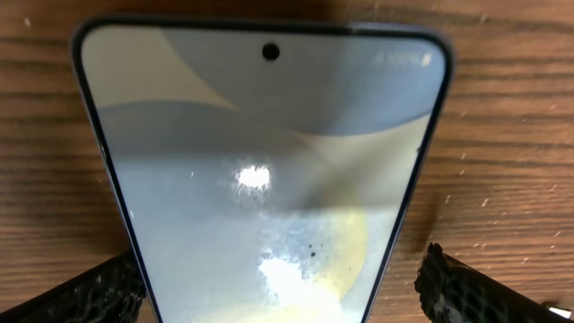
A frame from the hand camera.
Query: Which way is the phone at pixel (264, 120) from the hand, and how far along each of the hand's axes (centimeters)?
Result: 0.4 centimeters to the left; 5.1 centimeters up; 0.7 centimeters back
